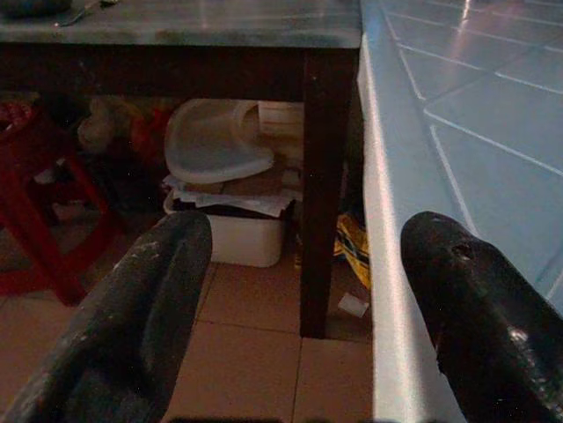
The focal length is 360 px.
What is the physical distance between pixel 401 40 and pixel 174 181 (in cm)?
64.4

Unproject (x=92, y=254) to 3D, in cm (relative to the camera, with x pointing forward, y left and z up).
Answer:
(93.5, 50.5, -11.5)

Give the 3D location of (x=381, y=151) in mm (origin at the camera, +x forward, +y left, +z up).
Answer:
(194, -53, 32)

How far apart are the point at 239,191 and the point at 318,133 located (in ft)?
1.39

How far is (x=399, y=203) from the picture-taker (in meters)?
0.16

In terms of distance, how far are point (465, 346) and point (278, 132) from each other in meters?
0.91

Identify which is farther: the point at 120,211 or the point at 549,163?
the point at 120,211

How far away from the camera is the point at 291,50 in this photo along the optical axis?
401mm

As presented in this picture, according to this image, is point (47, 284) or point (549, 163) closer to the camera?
point (549, 163)

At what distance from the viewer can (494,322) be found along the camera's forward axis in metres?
0.06

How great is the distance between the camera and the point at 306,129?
46.4 cm

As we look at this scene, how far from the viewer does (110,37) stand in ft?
1.40

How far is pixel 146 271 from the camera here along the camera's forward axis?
2.66 inches

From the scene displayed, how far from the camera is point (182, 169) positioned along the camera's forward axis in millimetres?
862

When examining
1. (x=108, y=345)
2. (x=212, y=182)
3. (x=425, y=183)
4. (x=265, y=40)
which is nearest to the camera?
(x=108, y=345)

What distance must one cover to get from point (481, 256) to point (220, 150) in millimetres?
866

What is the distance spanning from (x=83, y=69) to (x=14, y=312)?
0.74 meters

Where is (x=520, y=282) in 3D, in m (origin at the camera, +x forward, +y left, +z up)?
(0.066, -0.044, -0.013)

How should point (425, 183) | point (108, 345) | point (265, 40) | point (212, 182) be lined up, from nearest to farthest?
1. point (108, 345)
2. point (425, 183)
3. point (265, 40)
4. point (212, 182)

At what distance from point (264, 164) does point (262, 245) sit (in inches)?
7.93

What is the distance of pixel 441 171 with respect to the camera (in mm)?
178

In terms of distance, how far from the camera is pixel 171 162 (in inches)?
34.53

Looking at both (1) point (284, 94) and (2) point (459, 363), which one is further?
(1) point (284, 94)
